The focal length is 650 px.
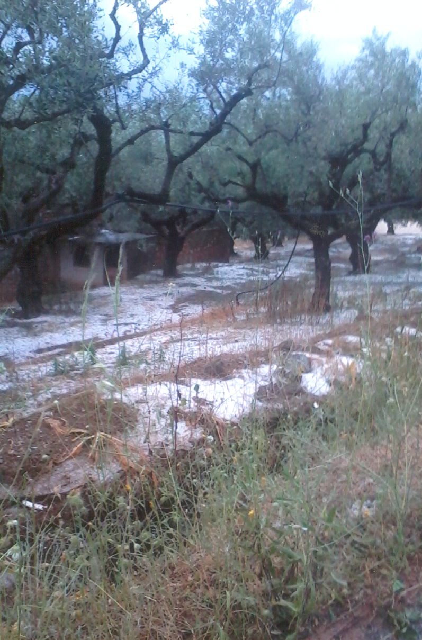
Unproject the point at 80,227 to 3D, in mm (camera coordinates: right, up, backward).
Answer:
(-1510, 1068, -7488)

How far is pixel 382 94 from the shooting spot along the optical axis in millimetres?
8641

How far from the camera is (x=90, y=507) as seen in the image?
135 inches

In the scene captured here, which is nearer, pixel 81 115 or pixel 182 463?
pixel 182 463

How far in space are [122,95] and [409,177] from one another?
434cm

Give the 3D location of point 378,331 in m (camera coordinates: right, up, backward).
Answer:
(1.35, -0.09, -5.18)

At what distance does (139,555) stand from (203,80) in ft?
19.1

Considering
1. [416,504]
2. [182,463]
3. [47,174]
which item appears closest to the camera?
[416,504]

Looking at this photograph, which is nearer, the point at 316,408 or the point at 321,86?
the point at 316,408

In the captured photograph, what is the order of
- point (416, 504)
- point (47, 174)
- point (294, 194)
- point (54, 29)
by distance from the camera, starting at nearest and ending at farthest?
point (416, 504) < point (54, 29) < point (47, 174) < point (294, 194)

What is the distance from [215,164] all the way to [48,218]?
2333 mm

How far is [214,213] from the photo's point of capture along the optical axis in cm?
856

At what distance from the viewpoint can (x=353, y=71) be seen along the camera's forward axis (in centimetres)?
829

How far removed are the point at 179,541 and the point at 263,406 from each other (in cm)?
150

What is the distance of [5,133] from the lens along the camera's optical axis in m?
6.32

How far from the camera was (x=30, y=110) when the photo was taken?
6.33 metres

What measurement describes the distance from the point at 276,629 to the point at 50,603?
83 cm

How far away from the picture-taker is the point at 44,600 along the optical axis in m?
2.32

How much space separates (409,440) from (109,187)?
5.00 m

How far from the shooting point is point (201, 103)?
7.35m

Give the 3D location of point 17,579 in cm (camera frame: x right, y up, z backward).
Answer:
(-69, -93, -232)

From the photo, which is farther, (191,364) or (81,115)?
(81,115)

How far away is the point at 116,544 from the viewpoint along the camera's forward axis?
2.72 meters
